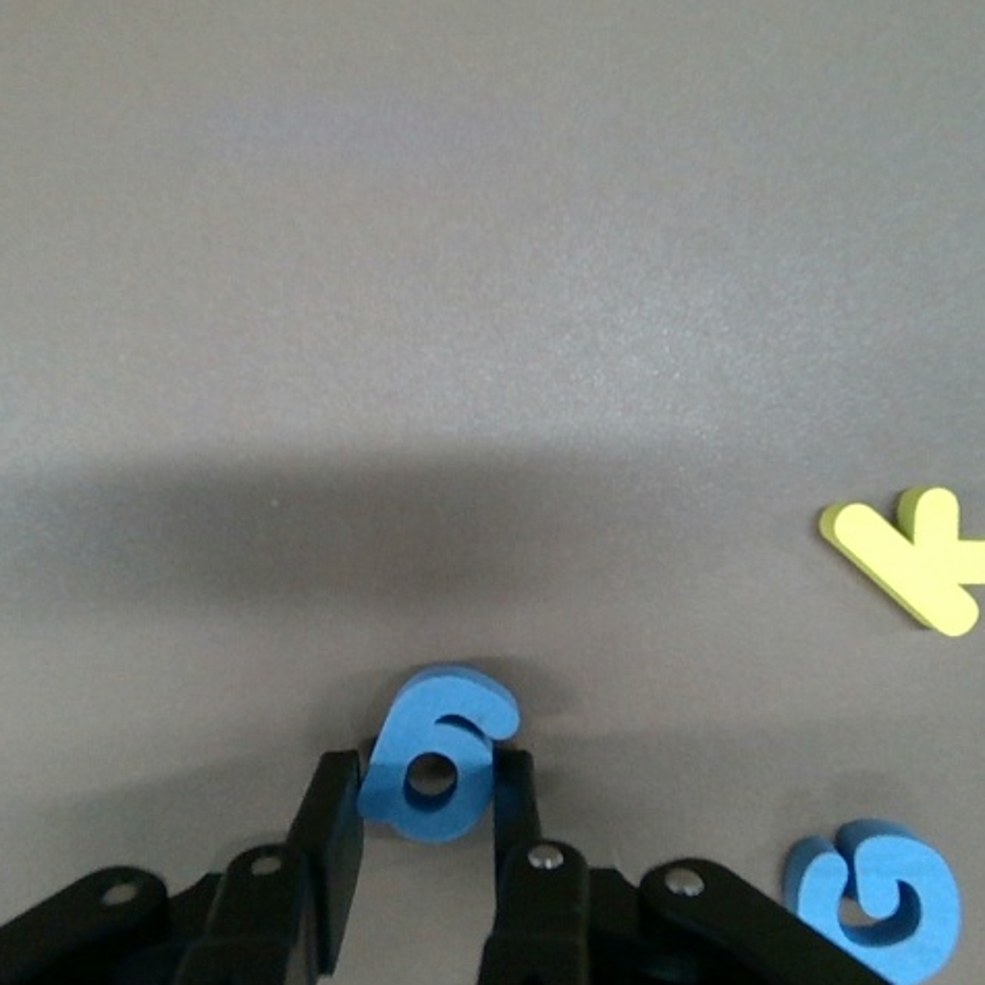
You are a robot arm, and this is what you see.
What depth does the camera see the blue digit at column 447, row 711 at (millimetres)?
147 mm.
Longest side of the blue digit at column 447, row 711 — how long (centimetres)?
3.2 cm.
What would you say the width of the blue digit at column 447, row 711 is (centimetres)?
2.1 cm.
